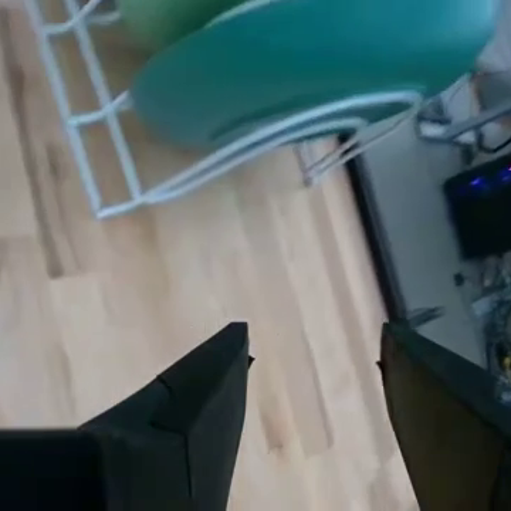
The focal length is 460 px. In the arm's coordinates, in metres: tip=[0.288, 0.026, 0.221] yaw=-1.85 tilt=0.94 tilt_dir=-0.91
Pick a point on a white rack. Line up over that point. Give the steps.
White rack: pixel (328, 119)
Where the gripper would land: (50, 388)
Offset right in the picture ~ 0.094 m
Offset up in the picture ~ 0.152 m
Picture right, in the arm's axes = (cos(yaw), sin(yaw)) = (cos(-1.85), sin(-1.85)) = (-0.276, -0.961)
Picture up, in the arm's axes = (-sin(yaw), cos(yaw)) = (0.961, -0.276)
Move = offset right * picture right + offset up * picture up = 0.094 * (-0.276, -0.961) + 0.152 * (0.961, -0.276) = (0.120, -0.132) m
Target = tip + move = (0.288, 0.026) + (0.120, -0.132) = (0.408, -0.106) m
Length of the move = sqrt(0.120**2 + (-0.132)**2) = 0.178 m
Lined up before moving (within 0.02 m)? 0.178 >= 0.02, so no
